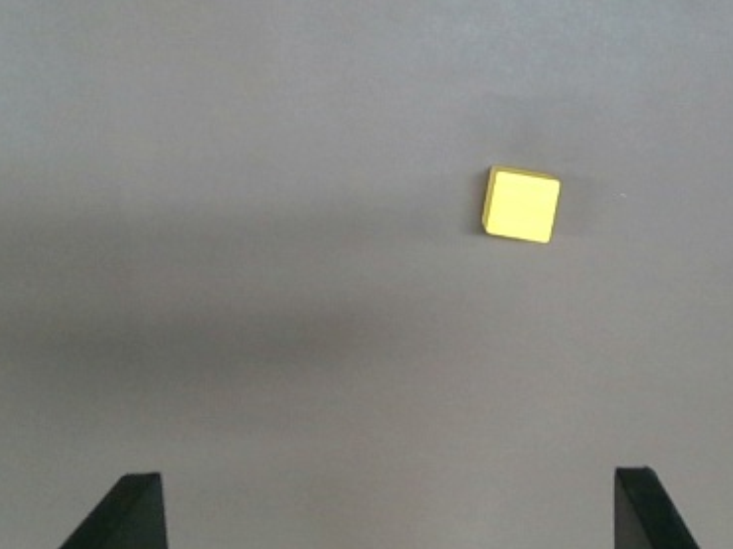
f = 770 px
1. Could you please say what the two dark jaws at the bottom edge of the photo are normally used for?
Gripping and picking up objects
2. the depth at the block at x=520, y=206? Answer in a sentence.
The block at x=520, y=206 sits about 0.581 metres away.
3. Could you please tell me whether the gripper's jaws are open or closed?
The gripper's jaws are open, with a wide gap between them.
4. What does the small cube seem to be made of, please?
Painted wood or plastic
